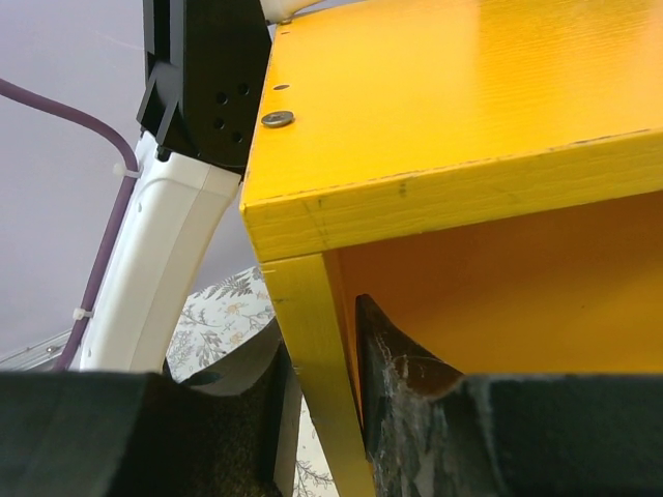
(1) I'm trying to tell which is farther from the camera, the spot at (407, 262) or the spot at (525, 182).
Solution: the spot at (407, 262)
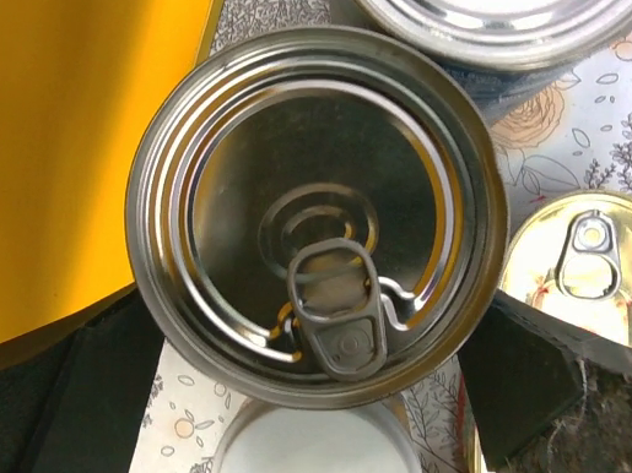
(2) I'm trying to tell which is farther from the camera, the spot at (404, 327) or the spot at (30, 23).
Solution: the spot at (30, 23)
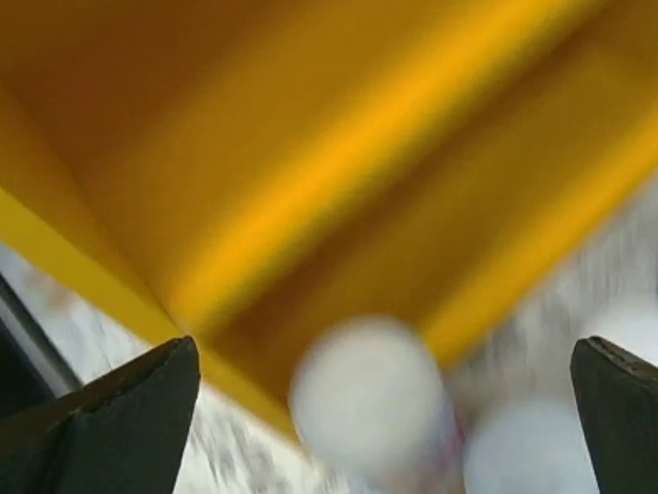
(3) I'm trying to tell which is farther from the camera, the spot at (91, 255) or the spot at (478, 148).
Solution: the spot at (478, 148)
